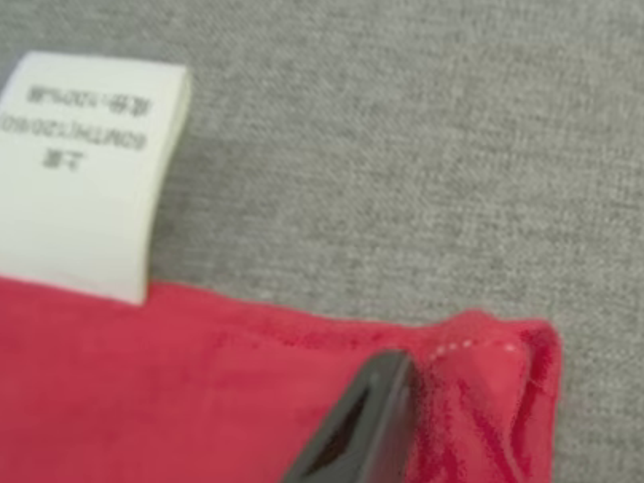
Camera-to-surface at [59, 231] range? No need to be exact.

about 115 mm

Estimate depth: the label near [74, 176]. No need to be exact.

about 114 mm

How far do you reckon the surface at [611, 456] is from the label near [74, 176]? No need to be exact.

about 78 mm

